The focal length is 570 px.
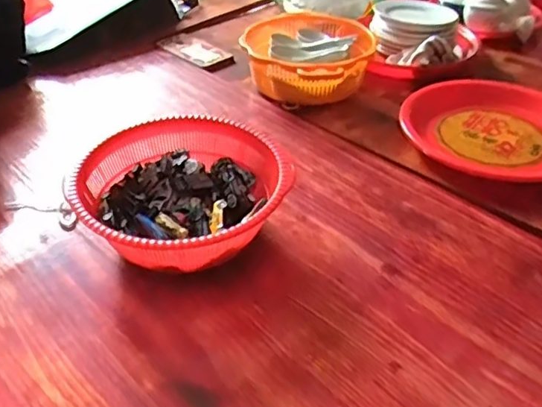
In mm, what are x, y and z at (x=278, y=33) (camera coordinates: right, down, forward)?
(13, -300, 1005)

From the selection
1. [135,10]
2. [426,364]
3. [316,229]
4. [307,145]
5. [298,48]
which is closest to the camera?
[426,364]

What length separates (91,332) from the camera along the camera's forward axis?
0.556 meters

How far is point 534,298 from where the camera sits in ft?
1.994

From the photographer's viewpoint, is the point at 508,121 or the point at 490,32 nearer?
the point at 508,121

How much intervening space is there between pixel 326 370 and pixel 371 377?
41 mm

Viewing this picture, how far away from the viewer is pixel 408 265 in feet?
2.093

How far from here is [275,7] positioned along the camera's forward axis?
4.046 feet

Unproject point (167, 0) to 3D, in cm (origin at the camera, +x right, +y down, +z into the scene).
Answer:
(-21.3, -41.5, 115.0)

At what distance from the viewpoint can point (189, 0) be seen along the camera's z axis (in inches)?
48.51

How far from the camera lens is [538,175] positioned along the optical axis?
742 millimetres

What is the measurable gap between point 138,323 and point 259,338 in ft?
0.408

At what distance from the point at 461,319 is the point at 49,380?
0.406 m

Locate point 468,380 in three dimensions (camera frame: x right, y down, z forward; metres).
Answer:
(0.180, 0.162, 0.531)

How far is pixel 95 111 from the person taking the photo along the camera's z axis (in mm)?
920

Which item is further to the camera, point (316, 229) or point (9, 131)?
point (9, 131)

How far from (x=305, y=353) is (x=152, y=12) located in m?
0.849

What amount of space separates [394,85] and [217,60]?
1.025 feet

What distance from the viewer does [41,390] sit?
504mm

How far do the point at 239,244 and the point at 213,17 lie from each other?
0.742 meters

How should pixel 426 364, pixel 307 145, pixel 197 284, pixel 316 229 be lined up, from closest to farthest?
pixel 426 364 < pixel 197 284 < pixel 316 229 < pixel 307 145

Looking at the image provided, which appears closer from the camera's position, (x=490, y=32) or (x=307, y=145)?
(x=307, y=145)

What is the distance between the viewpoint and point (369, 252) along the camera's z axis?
0.655m
